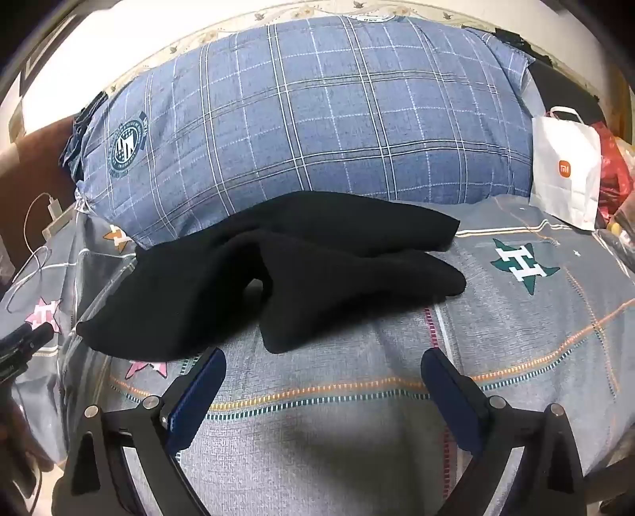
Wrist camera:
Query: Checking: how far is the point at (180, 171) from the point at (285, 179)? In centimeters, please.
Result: 22.3 cm
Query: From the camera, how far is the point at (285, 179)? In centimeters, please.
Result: 41.6 cm
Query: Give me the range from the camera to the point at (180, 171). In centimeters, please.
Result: 40.3 cm
